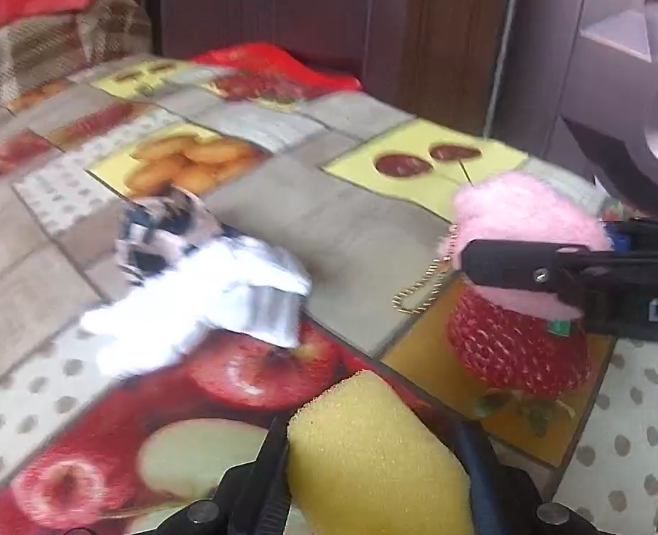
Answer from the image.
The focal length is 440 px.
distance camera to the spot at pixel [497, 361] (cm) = 16.8
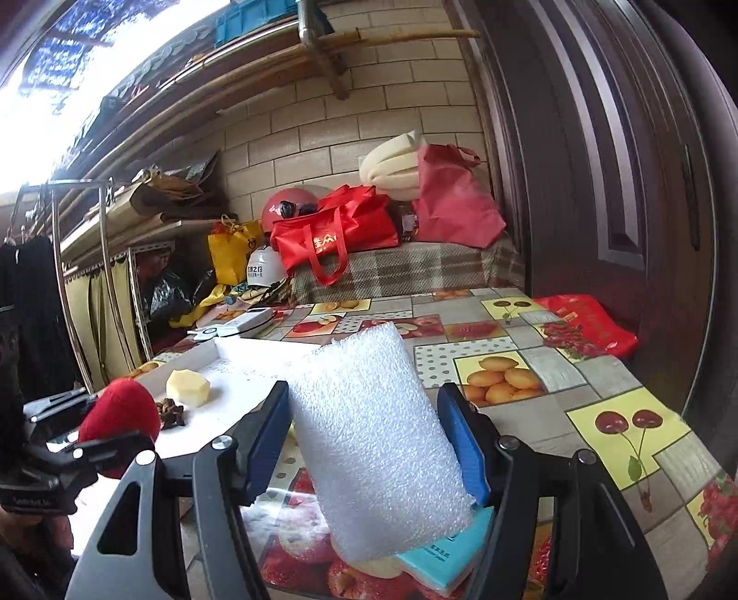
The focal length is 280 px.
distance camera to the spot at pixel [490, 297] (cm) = 63.0
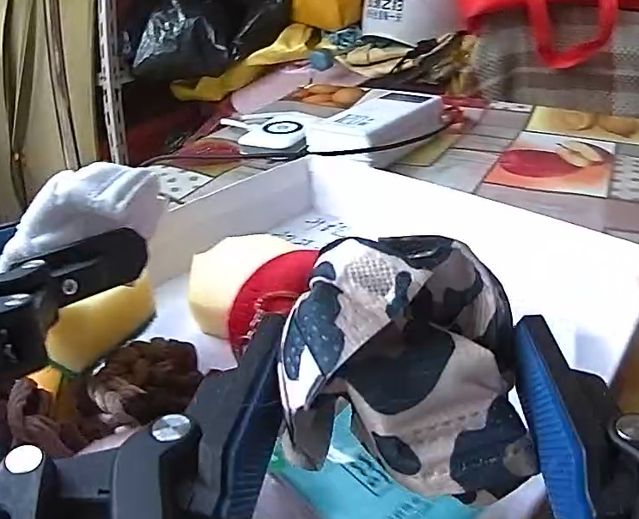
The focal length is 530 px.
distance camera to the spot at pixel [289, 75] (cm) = 96.8
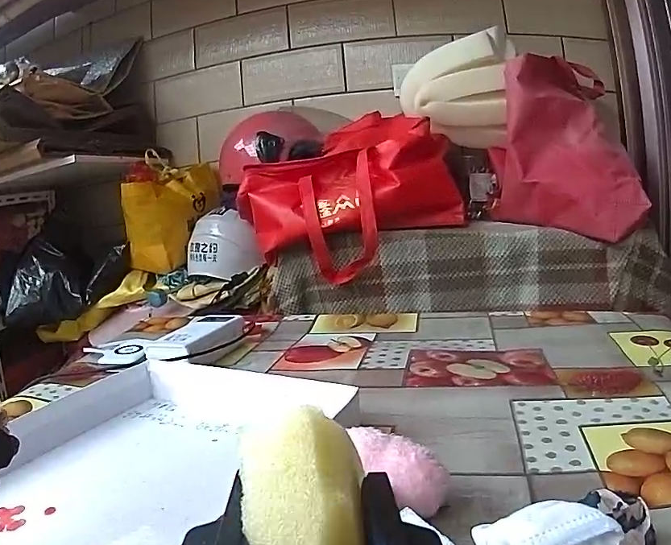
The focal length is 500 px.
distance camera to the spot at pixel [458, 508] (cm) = 28.2
